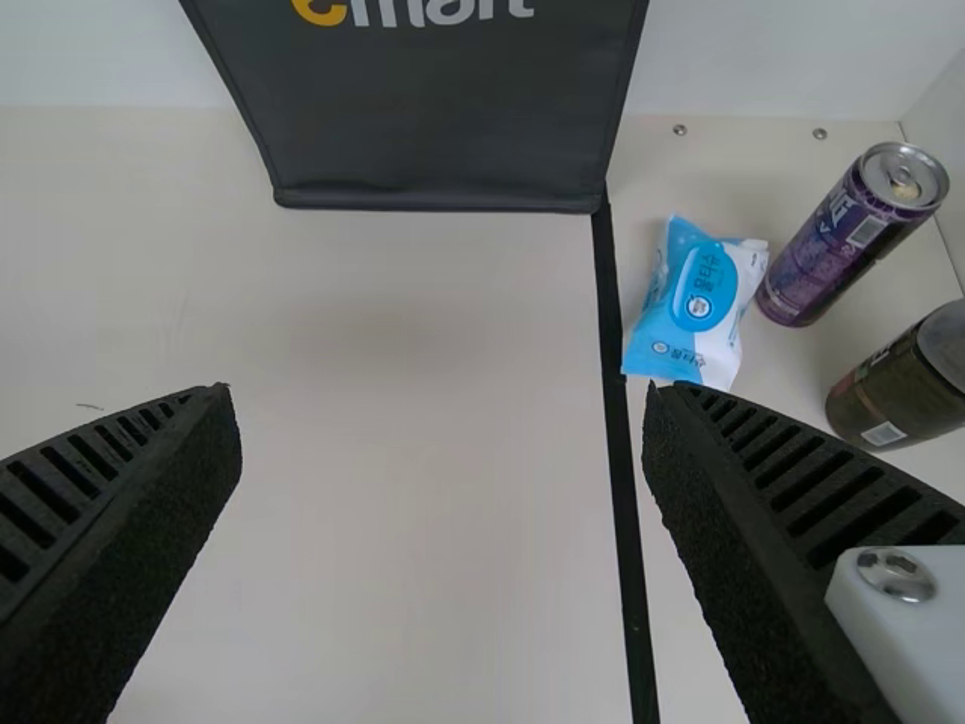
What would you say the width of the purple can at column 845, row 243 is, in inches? 2.2 in
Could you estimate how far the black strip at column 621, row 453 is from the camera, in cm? 45.2 cm
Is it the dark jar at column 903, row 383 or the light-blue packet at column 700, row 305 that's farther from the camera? the light-blue packet
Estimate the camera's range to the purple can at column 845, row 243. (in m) 0.408 m
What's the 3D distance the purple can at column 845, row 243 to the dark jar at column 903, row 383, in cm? 10.3 cm
